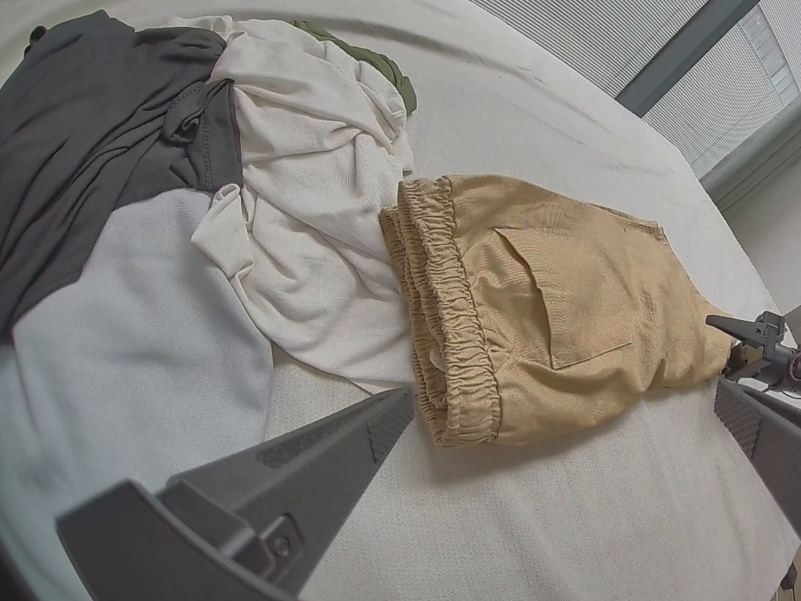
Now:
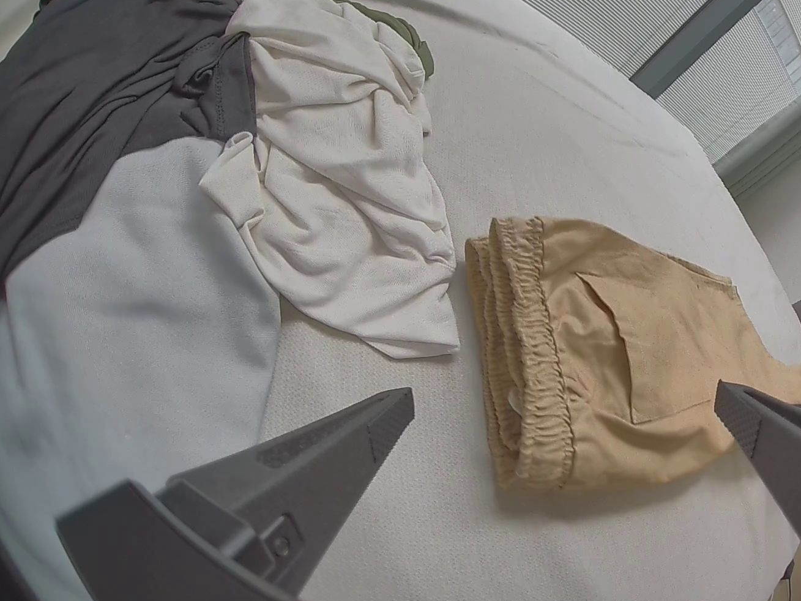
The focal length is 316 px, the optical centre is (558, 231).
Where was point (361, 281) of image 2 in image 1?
[347, 325]
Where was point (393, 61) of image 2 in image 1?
[375, 102]
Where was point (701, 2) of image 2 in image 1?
[685, 18]
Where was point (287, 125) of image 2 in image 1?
[272, 175]
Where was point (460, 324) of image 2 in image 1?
hidden
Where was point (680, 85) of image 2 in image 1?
[666, 102]
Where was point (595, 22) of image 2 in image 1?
[581, 42]
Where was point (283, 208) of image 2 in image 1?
[271, 258]
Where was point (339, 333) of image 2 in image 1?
[328, 375]
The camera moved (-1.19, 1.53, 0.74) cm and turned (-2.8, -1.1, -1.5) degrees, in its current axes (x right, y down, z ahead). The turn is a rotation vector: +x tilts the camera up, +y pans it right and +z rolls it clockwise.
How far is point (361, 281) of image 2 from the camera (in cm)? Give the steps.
Same point in image 1: (347, 325)
Lens distortion: too large to triangulate
Estimated depth: about 15.3 cm
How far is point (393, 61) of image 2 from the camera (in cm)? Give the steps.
Same point in image 1: (375, 102)
Lens distortion: too large to triangulate
Estimated depth: about 22.1 cm
